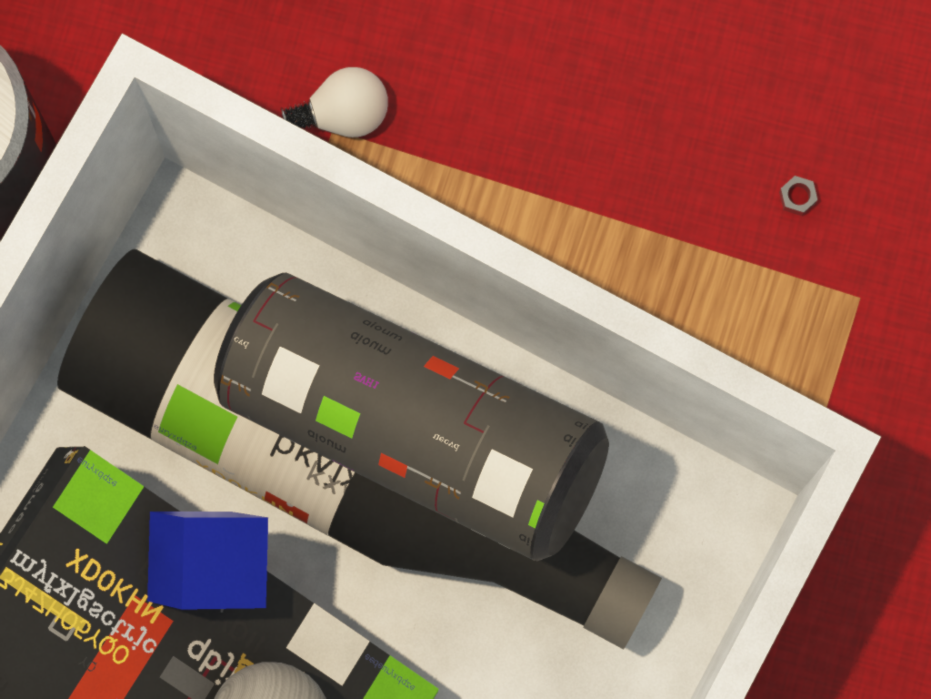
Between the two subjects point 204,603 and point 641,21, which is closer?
point 204,603

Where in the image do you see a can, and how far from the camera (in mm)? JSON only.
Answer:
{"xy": [411, 415], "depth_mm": 1044}

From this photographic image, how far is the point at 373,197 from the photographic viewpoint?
3.488 ft

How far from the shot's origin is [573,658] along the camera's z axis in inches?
45.33

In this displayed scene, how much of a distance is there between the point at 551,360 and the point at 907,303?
141 mm

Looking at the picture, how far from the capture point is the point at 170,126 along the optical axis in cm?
112.1

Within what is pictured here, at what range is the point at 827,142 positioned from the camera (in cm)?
119.1

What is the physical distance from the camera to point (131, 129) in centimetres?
110.7

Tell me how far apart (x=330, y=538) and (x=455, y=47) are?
200 millimetres

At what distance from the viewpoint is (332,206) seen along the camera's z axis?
1.104m

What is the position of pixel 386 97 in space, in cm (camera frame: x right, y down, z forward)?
(-3.0, -9.7, 117.6)

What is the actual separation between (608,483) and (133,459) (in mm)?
182

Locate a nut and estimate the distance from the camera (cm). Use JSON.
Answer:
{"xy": [806, 187], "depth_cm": 118.3}

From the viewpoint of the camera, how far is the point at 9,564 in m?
1.058

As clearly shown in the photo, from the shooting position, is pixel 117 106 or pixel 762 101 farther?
pixel 762 101

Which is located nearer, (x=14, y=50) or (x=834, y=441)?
(x=834, y=441)

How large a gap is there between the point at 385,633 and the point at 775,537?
6.01 inches

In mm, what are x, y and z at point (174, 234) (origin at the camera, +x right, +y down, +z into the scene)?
(-113, -45, 1180)

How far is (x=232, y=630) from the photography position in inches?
42.74
